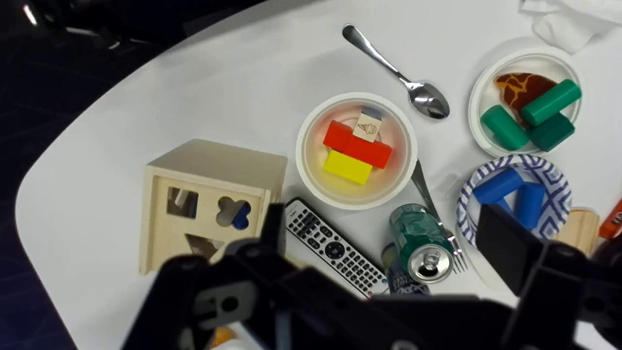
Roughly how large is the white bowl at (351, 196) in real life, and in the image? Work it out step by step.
Physical size ≈ 15.8 cm
Edge pixels: (296, 151), (416, 151)
Size in pixels = 416 - 296 = 120 px
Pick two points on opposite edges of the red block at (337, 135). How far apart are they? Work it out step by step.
Physical size ≈ 3.5 cm
Edge pixels: (332, 148), (343, 124)
Size in pixels = √((343 - 332)² + (148 - 124)²) = 26 px
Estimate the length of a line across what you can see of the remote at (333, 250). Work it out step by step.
Physical size ≈ 4.9 cm
Edge pixels: (324, 261), (344, 238)
Size in pixels = √((344 - 324)² + (261 - 238)²) = 30 px
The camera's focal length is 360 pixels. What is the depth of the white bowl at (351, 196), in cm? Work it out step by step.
Distance = focal length · physical size / size in pixels = 360 · 15.8 / 120 = 47.4 cm
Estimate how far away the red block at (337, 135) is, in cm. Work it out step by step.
Distance = focal length · physical size / size in pixels = 360 · 3.5 / 26 = 48.5 cm
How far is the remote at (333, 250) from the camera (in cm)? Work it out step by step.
Distance = focal length · physical size / size in pixels = 360 · 4.9 / 30 = 58.8 cm
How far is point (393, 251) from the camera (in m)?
0.533
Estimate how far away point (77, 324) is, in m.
0.628
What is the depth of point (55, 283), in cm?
60.3
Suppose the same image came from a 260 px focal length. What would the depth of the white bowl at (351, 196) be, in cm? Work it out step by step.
Distance = focal length · physical size / size in pixels = 260 · 15.8 / 120 = 34.2 cm
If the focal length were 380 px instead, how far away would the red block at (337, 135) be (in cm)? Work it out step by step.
Distance = focal length · physical size / size in pixels = 380 · 3.5 / 26 = 51.2 cm
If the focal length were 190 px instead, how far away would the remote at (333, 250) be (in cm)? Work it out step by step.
Distance = focal length · physical size / size in pixels = 190 · 4.9 / 30 = 31.0 cm
